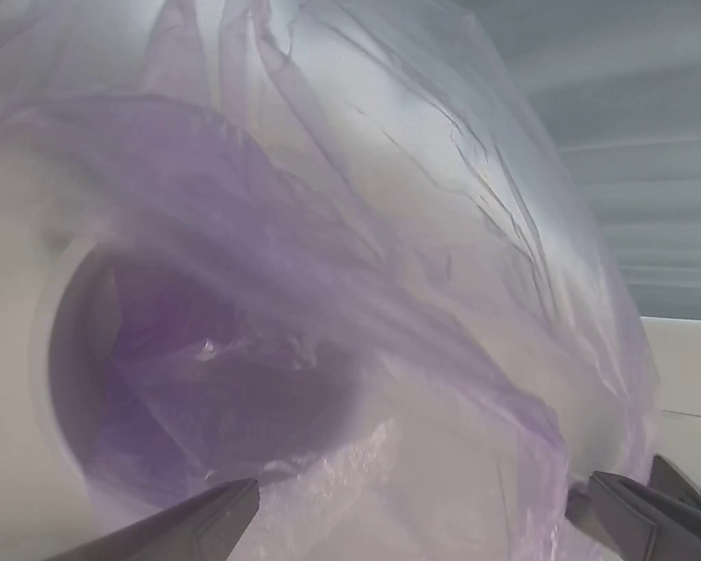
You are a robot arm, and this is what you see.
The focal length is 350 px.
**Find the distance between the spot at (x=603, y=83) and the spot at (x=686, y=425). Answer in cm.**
Approx. 208.5 centimetres.

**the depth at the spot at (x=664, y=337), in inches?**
Approx. 59.7 inches.

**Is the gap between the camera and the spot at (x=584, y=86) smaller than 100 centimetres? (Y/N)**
Y.

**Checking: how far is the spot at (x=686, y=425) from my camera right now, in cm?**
Approx. 133.3 centimetres.

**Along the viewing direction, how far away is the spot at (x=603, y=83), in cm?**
Approx. 42.0 centimetres.

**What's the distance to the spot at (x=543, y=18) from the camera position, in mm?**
Approx. 331 millimetres.

